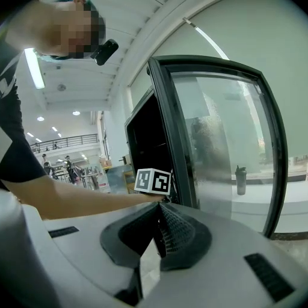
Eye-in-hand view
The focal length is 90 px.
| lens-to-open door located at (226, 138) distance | 0.190 m. |
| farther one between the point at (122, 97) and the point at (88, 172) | The point at (88, 172). |
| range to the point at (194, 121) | 0.173 m. |
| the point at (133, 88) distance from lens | 1.773 m. |
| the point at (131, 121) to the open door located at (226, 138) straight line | 0.393 m. |
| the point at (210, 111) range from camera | 0.178 m. |
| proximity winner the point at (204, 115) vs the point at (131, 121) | The point at (204, 115). |
